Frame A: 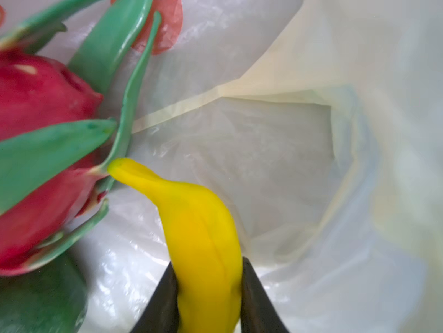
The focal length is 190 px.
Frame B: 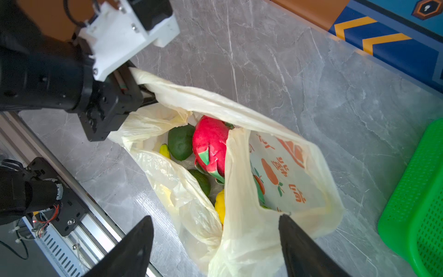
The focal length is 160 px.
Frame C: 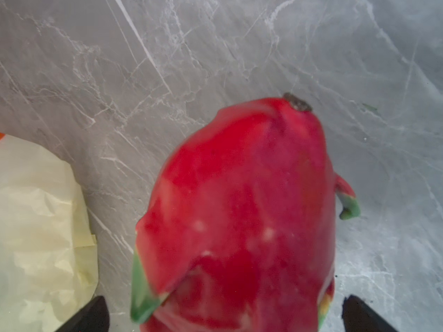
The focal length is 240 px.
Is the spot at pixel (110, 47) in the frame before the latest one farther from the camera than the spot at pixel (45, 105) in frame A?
Yes
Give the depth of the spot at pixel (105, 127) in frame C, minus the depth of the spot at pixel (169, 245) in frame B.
-0.149 m
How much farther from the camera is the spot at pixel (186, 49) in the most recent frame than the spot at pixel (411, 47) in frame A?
0.059 m
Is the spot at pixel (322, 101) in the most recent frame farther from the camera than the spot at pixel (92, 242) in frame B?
No
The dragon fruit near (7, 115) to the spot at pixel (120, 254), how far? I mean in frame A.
0.113 m
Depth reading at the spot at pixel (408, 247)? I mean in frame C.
0.148 m
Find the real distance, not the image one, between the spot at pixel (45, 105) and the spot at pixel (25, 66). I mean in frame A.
0.016 m
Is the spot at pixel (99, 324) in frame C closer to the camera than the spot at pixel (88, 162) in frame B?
Yes
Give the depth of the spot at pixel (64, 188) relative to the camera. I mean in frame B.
0.377 m
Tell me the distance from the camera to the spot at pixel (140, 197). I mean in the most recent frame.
0.189 m
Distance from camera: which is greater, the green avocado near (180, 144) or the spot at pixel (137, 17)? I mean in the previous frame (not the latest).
The green avocado near (180, 144)
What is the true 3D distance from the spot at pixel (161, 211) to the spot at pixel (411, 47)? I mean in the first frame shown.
0.168 m
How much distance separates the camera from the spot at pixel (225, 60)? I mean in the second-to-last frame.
0.440 m
